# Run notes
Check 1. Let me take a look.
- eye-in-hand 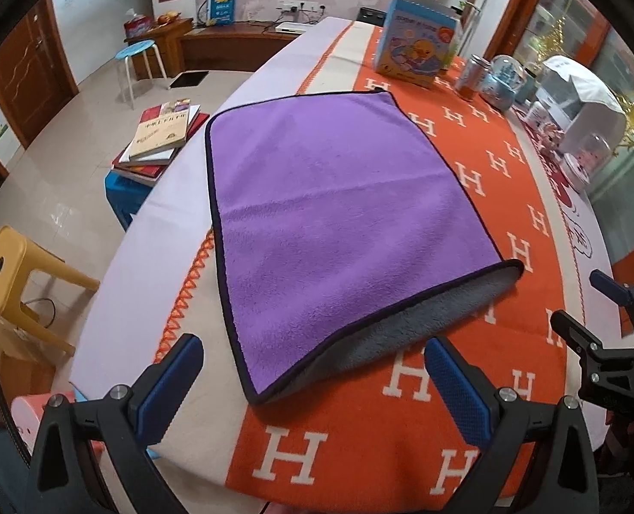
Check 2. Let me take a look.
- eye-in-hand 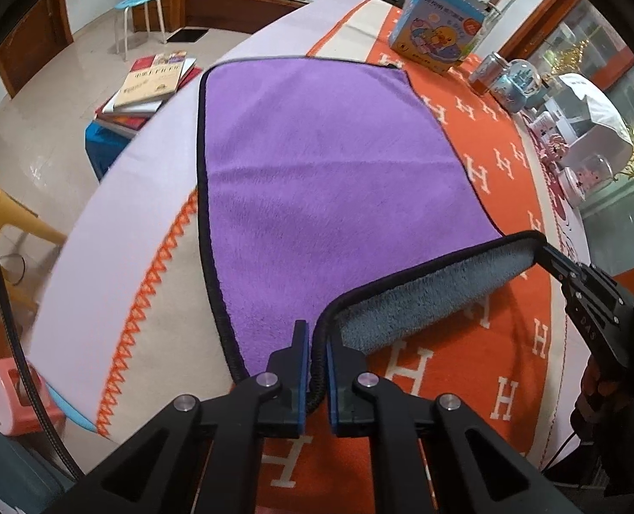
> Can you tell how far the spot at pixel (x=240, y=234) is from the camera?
approximately 0.172 m
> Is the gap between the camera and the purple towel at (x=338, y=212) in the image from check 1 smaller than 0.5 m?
yep
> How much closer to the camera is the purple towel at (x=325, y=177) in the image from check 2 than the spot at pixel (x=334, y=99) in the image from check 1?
0.125 m
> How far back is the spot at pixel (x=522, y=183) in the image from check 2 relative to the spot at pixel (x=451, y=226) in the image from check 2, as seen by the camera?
approximately 0.105 m
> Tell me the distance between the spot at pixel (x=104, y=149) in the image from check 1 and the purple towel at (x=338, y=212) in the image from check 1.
approximately 1.823 m
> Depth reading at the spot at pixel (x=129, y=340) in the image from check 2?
approximately 0.134 m
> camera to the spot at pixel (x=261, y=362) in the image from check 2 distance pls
approximately 0.148 m
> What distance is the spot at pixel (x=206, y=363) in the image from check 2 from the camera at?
approximately 0.146 m
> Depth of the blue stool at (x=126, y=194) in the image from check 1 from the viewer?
approximately 0.543 m
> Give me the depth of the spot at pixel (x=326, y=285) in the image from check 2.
approximately 0.175 m
